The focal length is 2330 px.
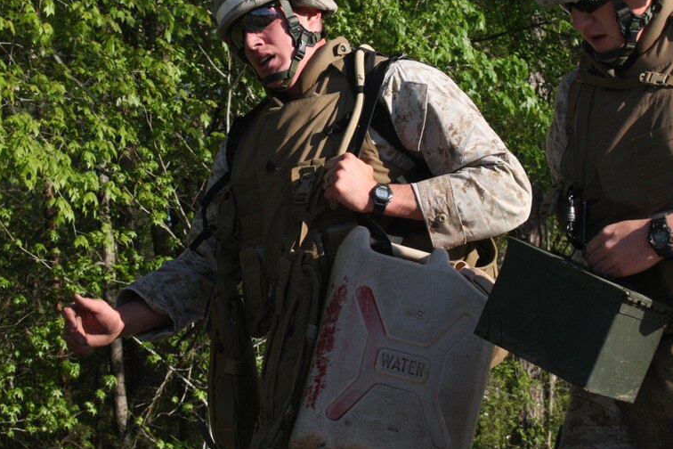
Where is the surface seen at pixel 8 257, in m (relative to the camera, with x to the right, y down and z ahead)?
(-2.81, 0.29, 19.96)

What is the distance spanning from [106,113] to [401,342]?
36.0ft

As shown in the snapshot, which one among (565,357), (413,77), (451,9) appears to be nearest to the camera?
(565,357)

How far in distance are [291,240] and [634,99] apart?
1197 millimetres

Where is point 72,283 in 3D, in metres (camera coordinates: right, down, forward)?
(-2.06, 0.46, 18.17)

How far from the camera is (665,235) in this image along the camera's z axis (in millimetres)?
5411

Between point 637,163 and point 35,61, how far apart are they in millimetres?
12312

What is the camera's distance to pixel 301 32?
22.6 feet

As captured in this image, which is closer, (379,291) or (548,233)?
(379,291)

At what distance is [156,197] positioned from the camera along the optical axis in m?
17.4

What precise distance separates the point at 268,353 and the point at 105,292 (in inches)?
545

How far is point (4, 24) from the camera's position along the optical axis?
15093 millimetres

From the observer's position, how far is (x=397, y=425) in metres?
5.91

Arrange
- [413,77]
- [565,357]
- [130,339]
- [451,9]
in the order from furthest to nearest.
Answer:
[130,339]
[451,9]
[413,77]
[565,357]

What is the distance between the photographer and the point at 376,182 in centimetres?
635

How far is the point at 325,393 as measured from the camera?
6.01 metres

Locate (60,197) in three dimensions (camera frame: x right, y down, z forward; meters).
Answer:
(-1.87, -0.18, 15.80)

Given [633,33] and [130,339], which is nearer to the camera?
[633,33]

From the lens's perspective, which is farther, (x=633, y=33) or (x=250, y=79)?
(x=250, y=79)

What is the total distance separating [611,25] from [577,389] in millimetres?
999

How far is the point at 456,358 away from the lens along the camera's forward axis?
603cm

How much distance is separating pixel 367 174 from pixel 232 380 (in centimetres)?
109

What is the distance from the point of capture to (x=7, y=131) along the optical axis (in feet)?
49.3
